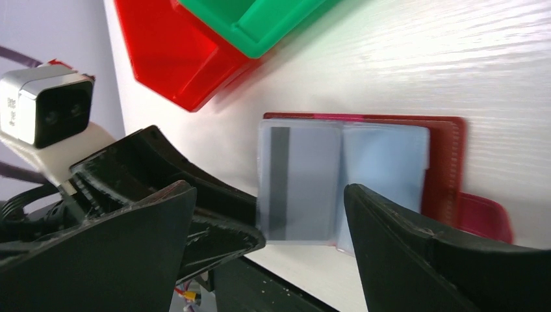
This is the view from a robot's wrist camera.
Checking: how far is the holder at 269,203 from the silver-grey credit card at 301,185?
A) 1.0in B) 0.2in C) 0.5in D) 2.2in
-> A
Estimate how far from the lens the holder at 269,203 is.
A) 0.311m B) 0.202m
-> B
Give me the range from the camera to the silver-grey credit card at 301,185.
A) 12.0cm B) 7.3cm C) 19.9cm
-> C
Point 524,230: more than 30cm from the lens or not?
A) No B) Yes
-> A
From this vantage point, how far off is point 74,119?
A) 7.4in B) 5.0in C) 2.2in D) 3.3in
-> A
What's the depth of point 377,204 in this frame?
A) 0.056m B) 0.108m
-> B
